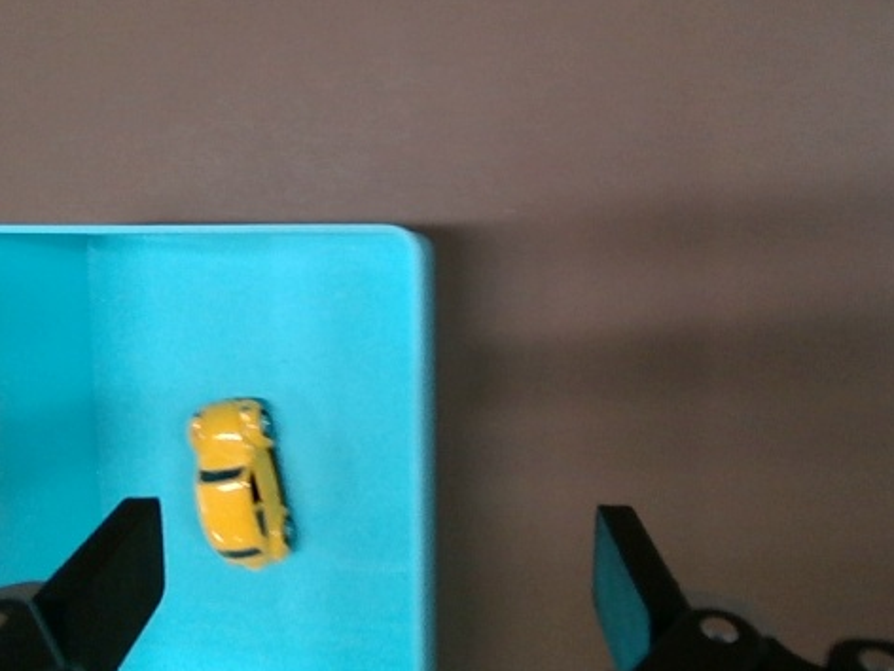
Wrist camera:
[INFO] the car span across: 5 cm
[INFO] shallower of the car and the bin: the bin
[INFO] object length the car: 10 cm
